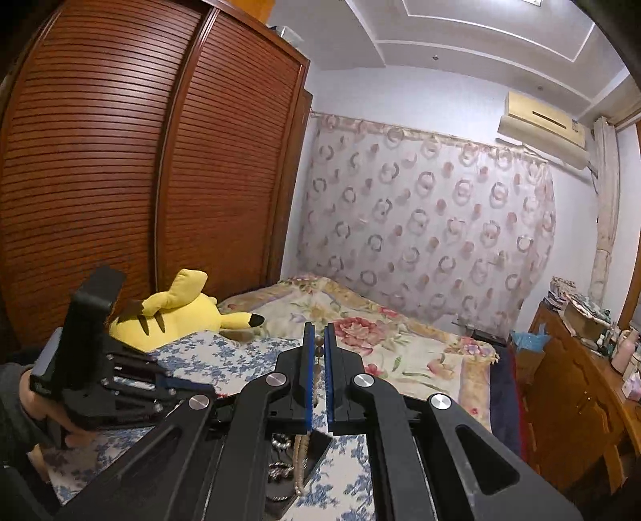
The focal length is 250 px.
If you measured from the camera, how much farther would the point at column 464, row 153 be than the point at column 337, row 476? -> 1.32 metres
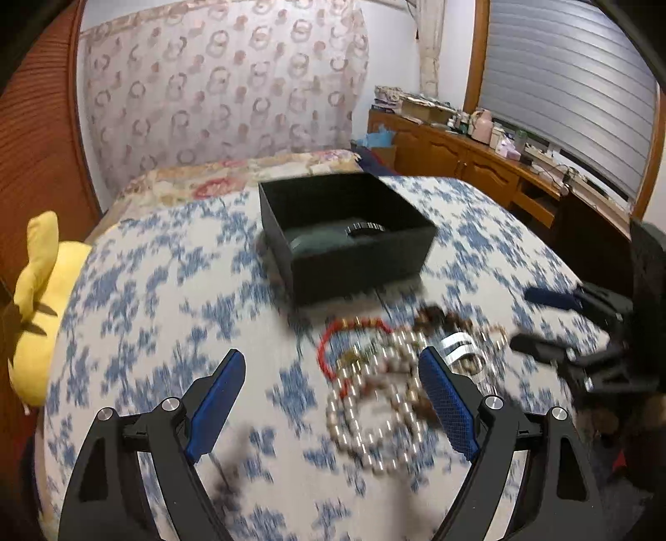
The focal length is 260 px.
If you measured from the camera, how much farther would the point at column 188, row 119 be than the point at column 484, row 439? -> 1.34 metres
